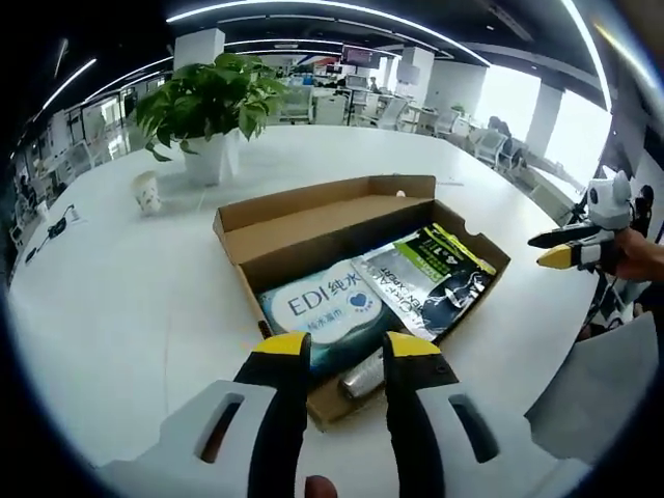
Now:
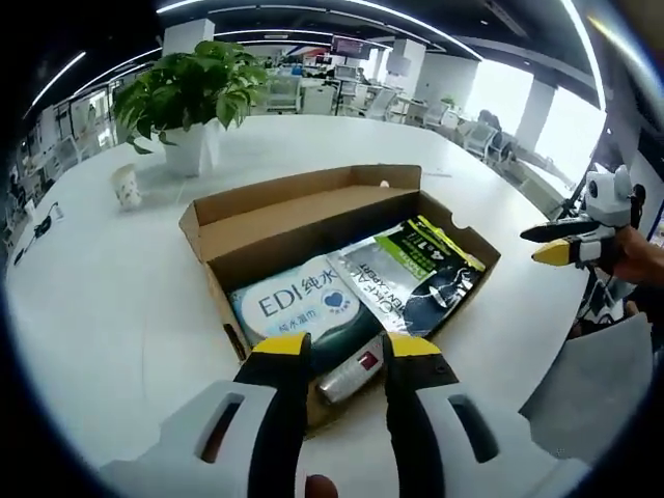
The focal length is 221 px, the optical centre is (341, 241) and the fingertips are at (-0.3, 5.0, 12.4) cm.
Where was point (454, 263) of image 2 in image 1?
[467, 267]
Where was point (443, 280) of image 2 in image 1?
[457, 283]
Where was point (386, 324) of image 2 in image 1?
[406, 322]
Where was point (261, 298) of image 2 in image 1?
[291, 298]
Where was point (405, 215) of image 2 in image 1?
[421, 223]
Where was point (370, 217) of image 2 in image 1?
[389, 225]
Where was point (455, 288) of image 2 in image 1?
[469, 291]
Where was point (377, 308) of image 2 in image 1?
[398, 308]
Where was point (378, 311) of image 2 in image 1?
[399, 310]
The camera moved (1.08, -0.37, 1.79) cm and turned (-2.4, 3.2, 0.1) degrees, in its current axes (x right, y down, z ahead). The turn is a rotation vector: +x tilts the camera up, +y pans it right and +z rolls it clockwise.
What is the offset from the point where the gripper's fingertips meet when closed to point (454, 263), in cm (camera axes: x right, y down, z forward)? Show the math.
Same point in image 1: (467, 267)
Lens distortion: too large to triangulate
Estimated depth ≈ 23.3 cm
Right of the camera ≈ 13.3 cm
Down from the camera ≈ 2.5 cm
From the fingertips = (right, down, depth) - fingertips = (13.3, 2.5, 23.3) - (-0.3, 5.0, 12.4) = (13.6, -2.5, 10.9) cm
If I closed now, would that point be between the fingertips? no
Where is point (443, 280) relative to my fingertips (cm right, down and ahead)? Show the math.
Same point in image 1: (457, 283)
Lens distortion: too large to triangulate
Estimated depth ≈ 21.1 cm
Right of the camera ≈ 10.7 cm
Down from the camera ≈ 4.1 cm
From the fingertips = (right, down, depth) - fingertips = (10.7, 4.1, 21.1) - (-0.3, 5.0, 12.4) = (11.0, -0.9, 8.7) cm
If I closed now, would that point be between the fingertips? no
